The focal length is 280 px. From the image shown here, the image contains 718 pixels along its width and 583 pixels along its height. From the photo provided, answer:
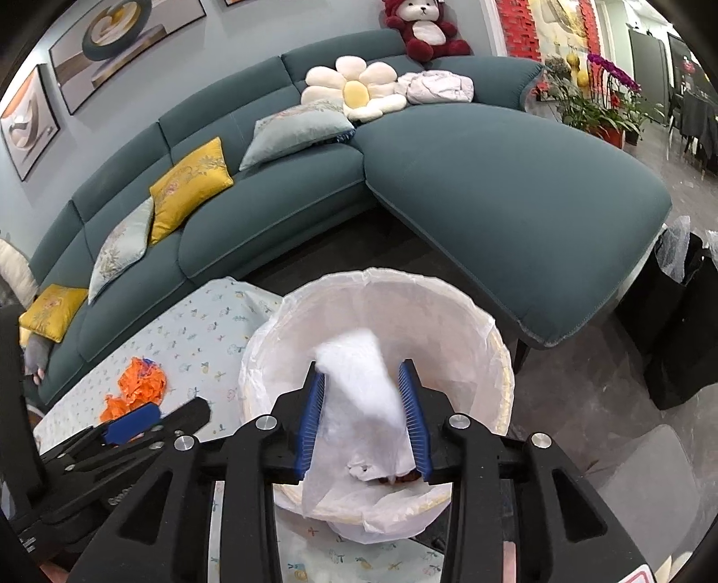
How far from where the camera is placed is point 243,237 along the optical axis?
79.5cm

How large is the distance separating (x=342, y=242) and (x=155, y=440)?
43.54 inches

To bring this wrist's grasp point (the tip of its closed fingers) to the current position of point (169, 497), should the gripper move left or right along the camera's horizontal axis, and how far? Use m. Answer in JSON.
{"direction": "left", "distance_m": 0.050}

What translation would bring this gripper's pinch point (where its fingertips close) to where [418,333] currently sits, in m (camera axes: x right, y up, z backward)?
(0.072, -0.004, -0.219)

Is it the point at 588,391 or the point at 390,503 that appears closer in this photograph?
the point at 390,503

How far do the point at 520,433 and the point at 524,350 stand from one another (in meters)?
0.201

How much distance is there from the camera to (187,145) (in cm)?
101.0

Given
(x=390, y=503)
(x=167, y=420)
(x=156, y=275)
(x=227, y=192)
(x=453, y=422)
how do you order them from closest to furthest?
(x=453, y=422)
(x=167, y=420)
(x=390, y=503)
(x=156, y=275)
(x=227, y=192)

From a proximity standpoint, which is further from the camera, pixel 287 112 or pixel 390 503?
pixel 287 112

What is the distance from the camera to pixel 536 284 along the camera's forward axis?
36.0cm

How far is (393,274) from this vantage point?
29.1cm

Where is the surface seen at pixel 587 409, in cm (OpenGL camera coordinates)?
(57.1, -27.1, -48.9)

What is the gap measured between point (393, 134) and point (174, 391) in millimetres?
886

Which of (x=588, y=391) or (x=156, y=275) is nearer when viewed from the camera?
(x=588, y=391)

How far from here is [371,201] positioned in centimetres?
92.2

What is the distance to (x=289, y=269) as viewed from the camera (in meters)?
1.113

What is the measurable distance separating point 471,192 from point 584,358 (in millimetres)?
555

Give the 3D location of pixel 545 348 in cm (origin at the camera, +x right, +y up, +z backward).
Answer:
(29.3, -7.4, -36.9)

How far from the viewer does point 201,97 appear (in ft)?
3.050

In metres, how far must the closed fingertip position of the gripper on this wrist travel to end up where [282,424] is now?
0.056

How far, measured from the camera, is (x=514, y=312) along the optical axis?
0.398 meters

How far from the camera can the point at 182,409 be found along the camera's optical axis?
5.09 inches

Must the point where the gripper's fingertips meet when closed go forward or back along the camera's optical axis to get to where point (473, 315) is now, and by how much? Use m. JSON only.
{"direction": "forward", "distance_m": 0.111}

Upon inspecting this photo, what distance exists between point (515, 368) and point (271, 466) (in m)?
0.700

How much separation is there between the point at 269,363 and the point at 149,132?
4.921 ft

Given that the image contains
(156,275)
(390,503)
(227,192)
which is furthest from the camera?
(227,192)

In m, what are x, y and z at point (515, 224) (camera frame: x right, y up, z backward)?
(0.256, 0.129, -0.399)
